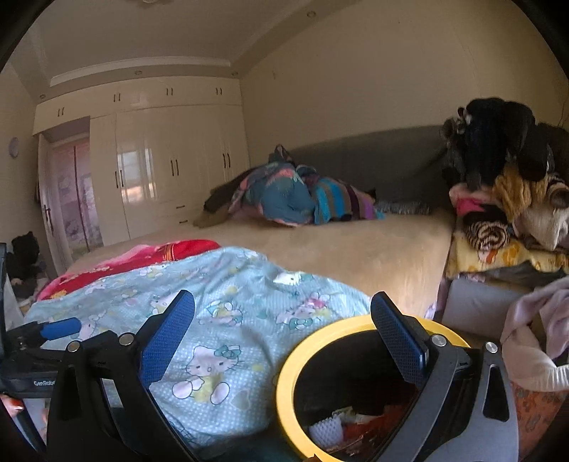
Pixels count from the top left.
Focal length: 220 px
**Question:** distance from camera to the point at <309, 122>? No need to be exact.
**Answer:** 221 centimetres.

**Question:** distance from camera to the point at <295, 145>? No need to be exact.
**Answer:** 248 centimetres.

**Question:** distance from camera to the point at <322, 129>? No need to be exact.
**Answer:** 211 centimetres.

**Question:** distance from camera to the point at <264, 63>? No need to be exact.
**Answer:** 246 centimetres.

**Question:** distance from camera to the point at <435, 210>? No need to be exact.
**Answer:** 115 centimetres.

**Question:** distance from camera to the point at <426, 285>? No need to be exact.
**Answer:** 60 centimetres.

